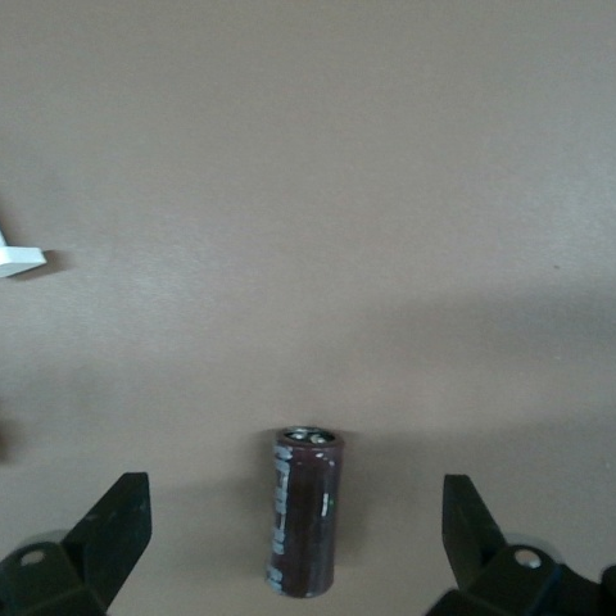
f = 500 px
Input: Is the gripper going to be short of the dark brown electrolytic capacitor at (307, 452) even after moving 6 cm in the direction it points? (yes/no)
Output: no
